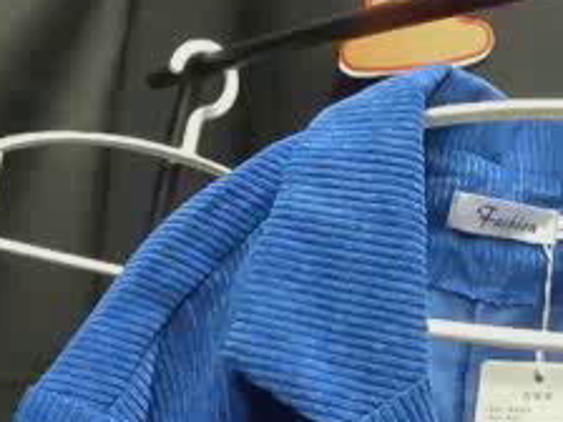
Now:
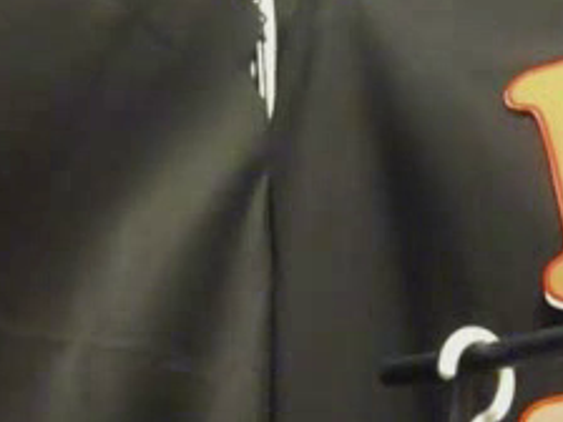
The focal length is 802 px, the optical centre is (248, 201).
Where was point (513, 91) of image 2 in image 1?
out of view
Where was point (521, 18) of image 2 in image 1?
out of view
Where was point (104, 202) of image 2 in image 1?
out of view
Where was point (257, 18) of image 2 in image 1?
out of view
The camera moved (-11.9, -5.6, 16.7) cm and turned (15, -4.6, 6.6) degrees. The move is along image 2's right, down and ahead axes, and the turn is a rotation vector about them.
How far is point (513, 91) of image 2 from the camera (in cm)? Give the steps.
Same point in image 1: out of view, so can't triangulate
Depth ≈ 82.9 cm
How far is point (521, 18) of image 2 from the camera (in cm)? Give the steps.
Same point in image 1: out of view, so can't triangulate
Depth ≈ 87.1 cm
